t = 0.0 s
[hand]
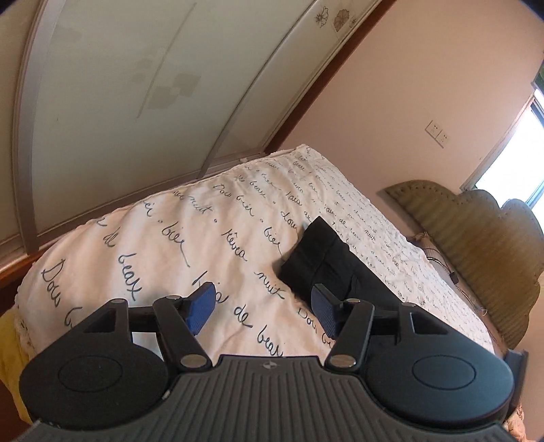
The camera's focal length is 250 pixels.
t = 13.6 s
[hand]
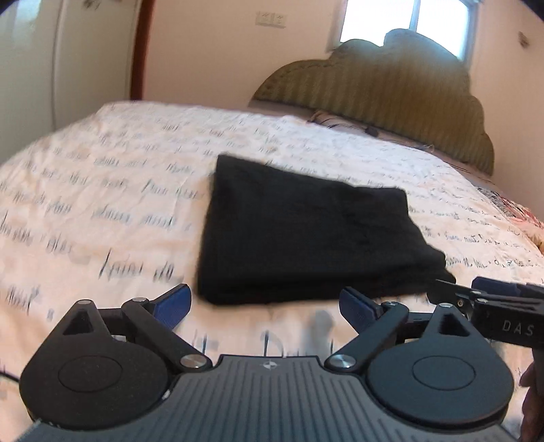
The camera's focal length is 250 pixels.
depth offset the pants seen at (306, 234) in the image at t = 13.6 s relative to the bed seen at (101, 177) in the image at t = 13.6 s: -0.06 m
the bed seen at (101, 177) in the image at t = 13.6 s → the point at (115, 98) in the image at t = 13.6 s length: 1.28 m
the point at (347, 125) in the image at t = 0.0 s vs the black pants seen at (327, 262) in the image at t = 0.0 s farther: the point at (347, 125) in the image at t = 0.0 s
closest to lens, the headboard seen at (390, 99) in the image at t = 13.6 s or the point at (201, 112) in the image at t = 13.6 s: the point at (201, 112) in the image at t = 13.6 s
